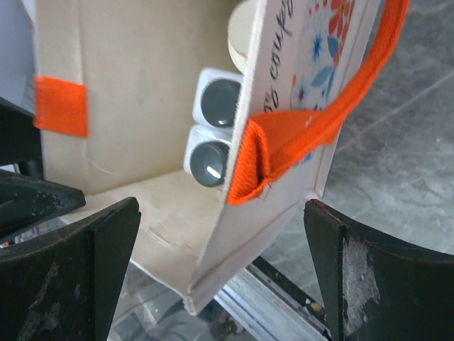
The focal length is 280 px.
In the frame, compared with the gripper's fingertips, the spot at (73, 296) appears lower.
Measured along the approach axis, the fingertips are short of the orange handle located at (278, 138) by 1.2cm.
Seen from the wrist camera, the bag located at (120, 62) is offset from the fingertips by 9.1cm to the left.
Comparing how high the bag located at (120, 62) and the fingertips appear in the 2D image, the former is higher.
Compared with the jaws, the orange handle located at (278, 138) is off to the right.
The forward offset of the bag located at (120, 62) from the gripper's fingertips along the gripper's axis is 13.5cm.
